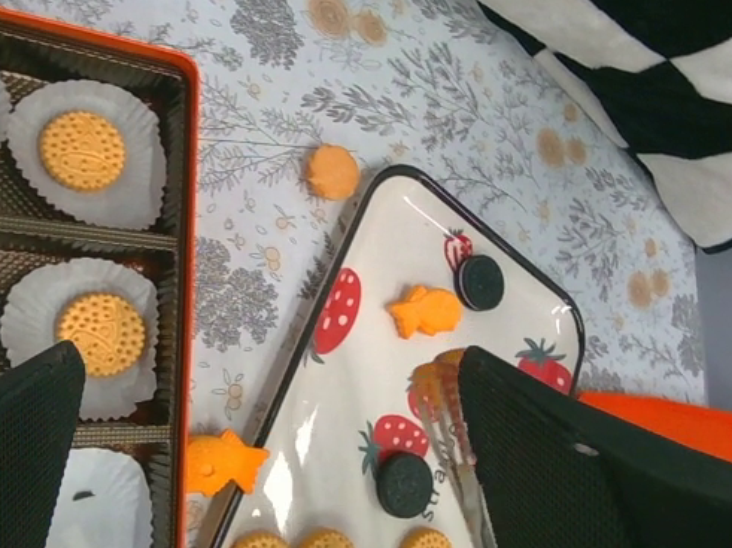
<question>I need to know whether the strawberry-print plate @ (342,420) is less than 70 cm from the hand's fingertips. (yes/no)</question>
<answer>yes</answer>
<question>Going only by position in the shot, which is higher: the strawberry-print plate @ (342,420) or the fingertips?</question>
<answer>the fingertips</answer>
